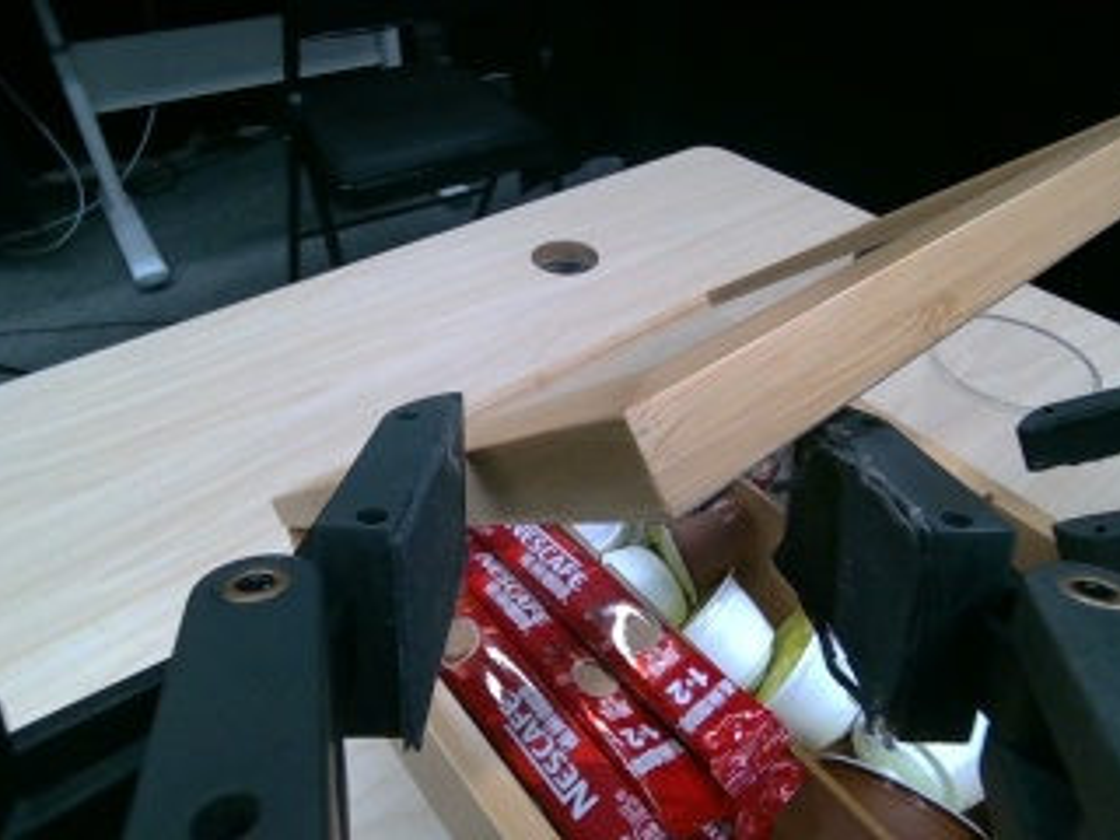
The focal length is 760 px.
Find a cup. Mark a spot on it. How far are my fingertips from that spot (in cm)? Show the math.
Where the fingertips would meet: at (631, 470), depth ≈ 11.4 cm
Cup: at (729, 628), depth ≈ 27.0 cm
Forward = object depth - fingertip depth = 27.0 - 11.4 = 15.6 cm
Right of the fingertips ≈ 4.8 cm
Down from the fingertips ≈ 6.7 cm
Straight-line distance = √(forward² + right² + down²) = √(15.6² + 4.8² + 6.7²) = 17.6 cm
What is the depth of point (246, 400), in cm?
43.2
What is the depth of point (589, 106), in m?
1.76
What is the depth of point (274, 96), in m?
2.21
